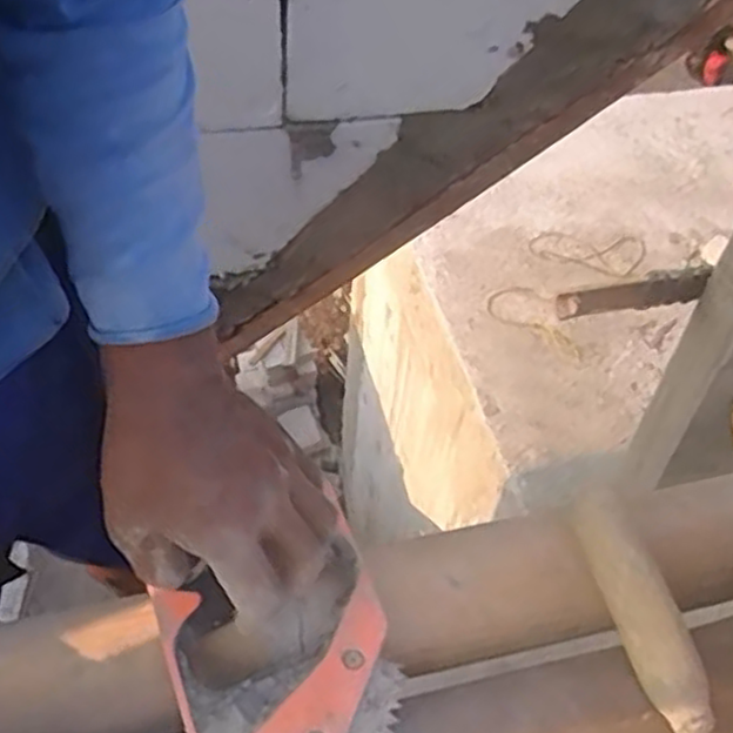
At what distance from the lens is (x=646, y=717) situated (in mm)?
437

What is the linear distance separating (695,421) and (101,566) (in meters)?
1.085

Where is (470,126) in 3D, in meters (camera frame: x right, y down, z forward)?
(0.110, -0.257, 0.879)

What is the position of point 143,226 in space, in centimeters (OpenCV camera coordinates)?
(-9.7, -6.1, 36.0)

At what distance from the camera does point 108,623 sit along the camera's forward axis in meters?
0.456

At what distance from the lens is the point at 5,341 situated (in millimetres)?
458

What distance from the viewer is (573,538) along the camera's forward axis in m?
0.480

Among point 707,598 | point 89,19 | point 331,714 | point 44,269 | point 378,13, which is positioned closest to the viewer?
point 89,19

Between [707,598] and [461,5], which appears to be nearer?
[707,598]

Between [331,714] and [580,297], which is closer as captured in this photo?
[331,714]

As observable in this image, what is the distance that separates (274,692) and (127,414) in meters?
0.158

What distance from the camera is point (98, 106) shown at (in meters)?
0.341

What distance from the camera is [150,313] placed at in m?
0.365

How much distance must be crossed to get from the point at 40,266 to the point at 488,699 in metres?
0.329

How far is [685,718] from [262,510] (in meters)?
0.232

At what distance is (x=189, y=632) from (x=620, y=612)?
0.737ft

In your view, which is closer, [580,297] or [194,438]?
[194,438]

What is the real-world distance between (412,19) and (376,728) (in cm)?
61.9

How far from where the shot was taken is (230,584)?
377 mm

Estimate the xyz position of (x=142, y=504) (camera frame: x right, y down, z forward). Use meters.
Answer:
(-0.097, 0.059, 0.366)

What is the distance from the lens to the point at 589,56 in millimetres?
859

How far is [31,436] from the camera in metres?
0.544

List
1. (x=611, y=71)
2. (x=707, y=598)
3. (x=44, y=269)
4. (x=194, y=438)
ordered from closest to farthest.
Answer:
(x=194, y=438) → (x=44, y=269) → (x=707, y=598) → (x=611, y=71)
